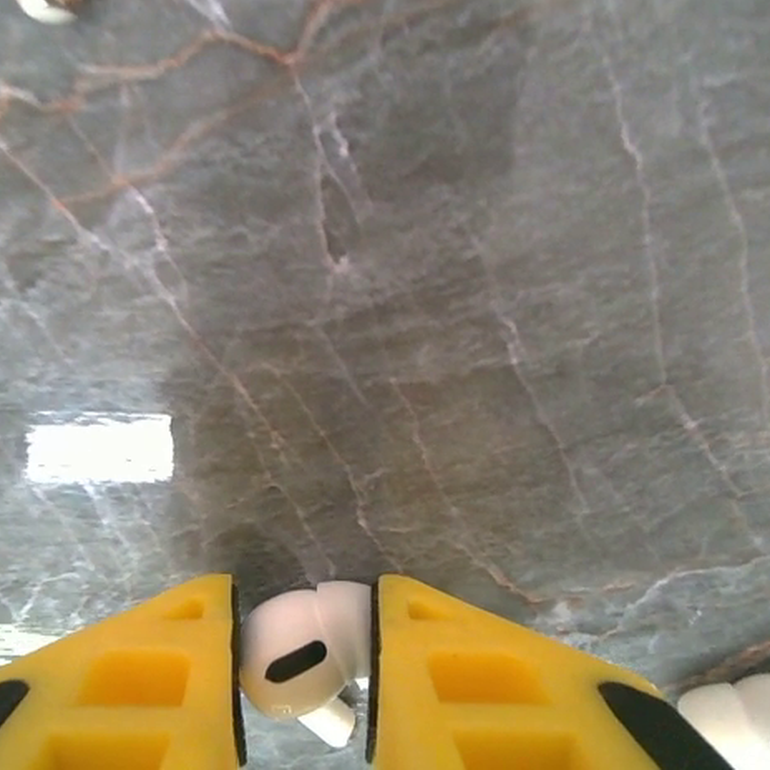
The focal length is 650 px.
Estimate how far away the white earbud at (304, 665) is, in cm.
8.4
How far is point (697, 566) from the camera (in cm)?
8.8
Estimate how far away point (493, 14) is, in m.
0.066
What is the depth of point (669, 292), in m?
0.075
